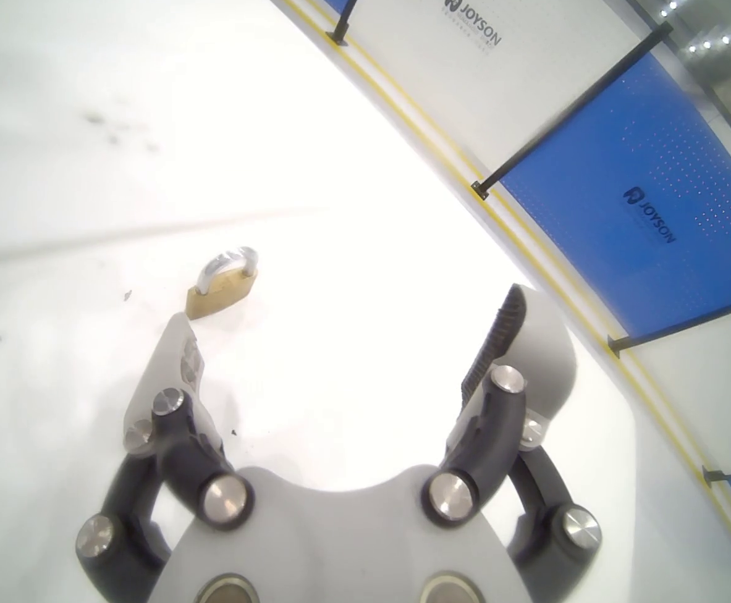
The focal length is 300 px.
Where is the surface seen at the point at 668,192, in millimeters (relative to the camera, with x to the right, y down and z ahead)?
(1638, -587, 1566)

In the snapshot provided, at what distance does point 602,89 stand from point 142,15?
6.745 ft

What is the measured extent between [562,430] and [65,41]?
660 millimetres

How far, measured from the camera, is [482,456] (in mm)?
72

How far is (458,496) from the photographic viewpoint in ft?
0.208

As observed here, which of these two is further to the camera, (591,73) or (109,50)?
(591,73)

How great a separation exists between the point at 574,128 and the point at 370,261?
199.4 cm

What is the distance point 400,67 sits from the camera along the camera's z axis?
194.0 cm

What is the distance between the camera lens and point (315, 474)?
0.195 meters

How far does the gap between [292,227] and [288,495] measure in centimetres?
24.6

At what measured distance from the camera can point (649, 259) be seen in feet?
5.824

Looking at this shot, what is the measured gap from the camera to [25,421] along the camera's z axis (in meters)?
0.129

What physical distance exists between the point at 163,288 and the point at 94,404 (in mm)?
79

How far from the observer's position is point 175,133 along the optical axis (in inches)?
9.72

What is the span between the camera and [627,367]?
2.072 metres

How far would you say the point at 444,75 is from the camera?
72.12 inches

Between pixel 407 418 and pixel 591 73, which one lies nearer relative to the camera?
pixel 407 418

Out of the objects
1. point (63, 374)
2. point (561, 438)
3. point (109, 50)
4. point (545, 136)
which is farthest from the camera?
point (545, 136)

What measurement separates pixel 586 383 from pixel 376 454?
0.380 m

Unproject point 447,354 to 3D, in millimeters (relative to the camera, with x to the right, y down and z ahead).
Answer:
(83, 55, 311)

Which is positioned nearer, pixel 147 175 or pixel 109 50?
pixel 147 175

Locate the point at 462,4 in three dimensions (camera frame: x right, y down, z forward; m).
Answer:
(0.554, -1.678, 1.586)

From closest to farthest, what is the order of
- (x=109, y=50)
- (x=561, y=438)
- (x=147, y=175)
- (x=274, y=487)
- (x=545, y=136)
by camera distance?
(x=274, y=487) → (x=147, y=175) → (x=109, y=50) → (x=561, y=438) → (x=545, y=136)
